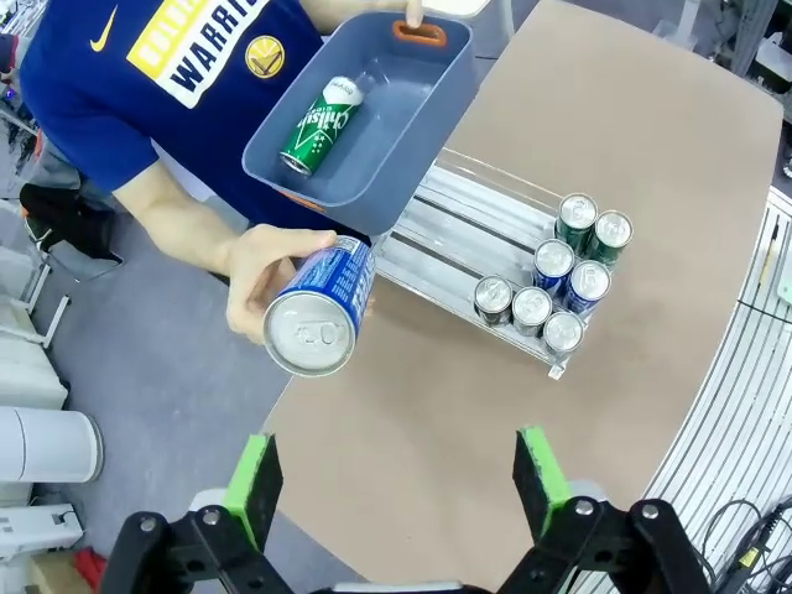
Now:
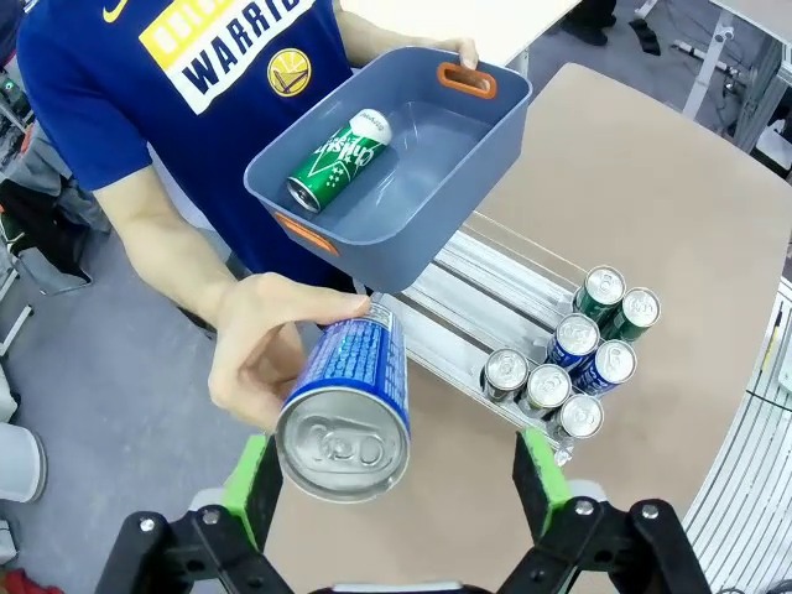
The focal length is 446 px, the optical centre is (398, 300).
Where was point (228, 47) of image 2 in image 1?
[205, 49]
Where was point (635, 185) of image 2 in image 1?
[614, 110]
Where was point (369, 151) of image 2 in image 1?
[344, 114]
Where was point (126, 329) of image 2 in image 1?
[162, 301]
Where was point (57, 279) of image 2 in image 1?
[89, 265]
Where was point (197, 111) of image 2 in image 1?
[189, 106]
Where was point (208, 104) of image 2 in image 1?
[198, 99]
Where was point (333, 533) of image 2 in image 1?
[360, 457]
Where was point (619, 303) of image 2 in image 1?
[592, 227]
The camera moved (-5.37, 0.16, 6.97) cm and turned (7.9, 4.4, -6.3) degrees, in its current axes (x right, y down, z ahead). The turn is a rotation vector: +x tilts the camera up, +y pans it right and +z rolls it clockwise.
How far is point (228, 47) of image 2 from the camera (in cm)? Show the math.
In image 1: (205, 49)
Lens distortion: too large to triangulate
Depth ≈ 42.9 cm
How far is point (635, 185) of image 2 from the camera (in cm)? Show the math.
In image 1: (614, 110)
Lens distortion: too large to triangulate
Depth ≈ 71.0 cm
